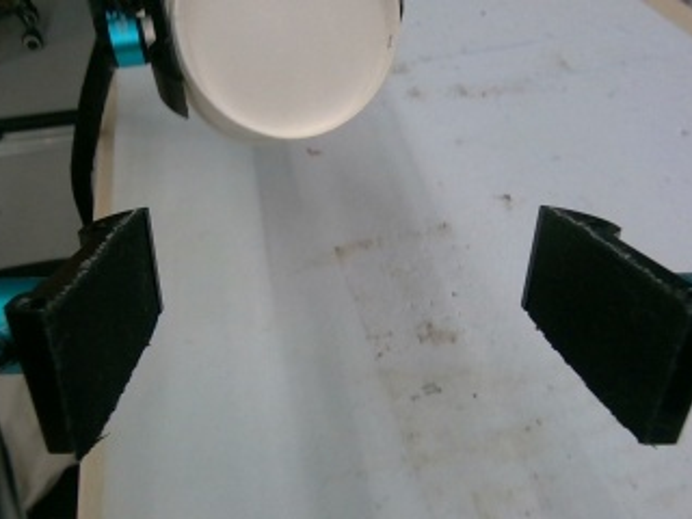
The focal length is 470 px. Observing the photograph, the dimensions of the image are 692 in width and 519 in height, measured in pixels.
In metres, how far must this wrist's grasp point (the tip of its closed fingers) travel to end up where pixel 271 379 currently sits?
0.143

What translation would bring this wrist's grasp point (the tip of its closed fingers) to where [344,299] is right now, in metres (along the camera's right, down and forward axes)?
(0.000, 0.016, 0.157)

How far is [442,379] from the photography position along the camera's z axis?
0.243 meters

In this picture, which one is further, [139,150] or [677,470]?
[139,150]

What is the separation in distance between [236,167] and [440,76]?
0.192 meters

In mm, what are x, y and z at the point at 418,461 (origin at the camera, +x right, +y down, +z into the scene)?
(33, 93, 219)

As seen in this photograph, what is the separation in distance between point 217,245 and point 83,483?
0.146 m

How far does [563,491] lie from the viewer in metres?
0.213

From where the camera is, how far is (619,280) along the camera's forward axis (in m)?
0.083

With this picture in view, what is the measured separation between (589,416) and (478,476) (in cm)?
6.3

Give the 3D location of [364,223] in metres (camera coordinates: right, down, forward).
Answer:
(0.011, -0.023, 0.304)

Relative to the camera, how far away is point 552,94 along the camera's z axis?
0.388 meters

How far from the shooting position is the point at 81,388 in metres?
0.071

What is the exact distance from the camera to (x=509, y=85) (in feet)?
1.295

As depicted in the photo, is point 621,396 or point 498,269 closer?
point 621,396

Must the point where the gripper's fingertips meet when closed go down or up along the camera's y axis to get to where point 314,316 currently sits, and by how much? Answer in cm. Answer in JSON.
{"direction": "down", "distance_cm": 2.6}

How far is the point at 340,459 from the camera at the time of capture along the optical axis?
21.8cm

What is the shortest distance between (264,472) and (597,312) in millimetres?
174

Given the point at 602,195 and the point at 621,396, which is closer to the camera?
the point at 621,396

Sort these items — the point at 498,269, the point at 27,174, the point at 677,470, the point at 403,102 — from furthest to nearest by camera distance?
1. the point at 27,174
2. the point at 403,102
3. the point at 498,269
4. the point at 677,470

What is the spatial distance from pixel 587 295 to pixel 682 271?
245mm

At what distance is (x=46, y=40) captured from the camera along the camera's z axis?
1782 millimetres

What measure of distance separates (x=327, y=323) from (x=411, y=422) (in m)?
0.067

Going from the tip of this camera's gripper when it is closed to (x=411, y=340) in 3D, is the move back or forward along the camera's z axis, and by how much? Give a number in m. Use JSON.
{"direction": "forward", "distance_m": 0.142}

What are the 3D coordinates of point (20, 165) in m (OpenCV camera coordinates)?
(-0.998, -0.289, 1.351)

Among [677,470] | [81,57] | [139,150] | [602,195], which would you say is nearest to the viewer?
[677,470]

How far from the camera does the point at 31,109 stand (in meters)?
1.506
